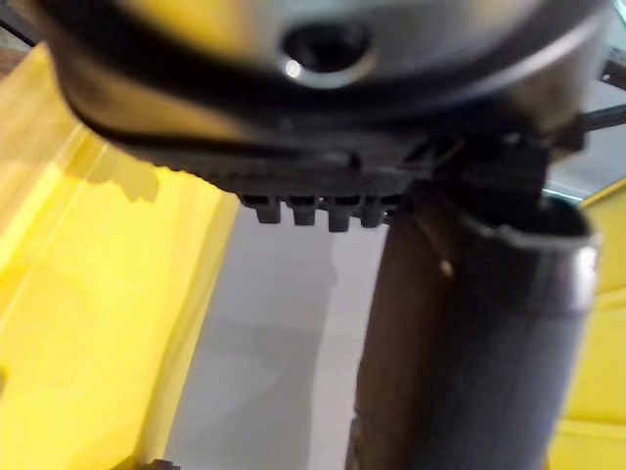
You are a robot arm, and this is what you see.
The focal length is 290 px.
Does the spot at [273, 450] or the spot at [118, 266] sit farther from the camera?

the spot at [273, 450]

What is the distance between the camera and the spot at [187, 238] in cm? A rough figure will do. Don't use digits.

nine centimetres

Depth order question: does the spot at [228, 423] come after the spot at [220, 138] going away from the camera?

yes

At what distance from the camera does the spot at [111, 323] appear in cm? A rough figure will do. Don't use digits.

eight centimetres

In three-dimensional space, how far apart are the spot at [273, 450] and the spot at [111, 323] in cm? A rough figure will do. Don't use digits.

eleven centimetres

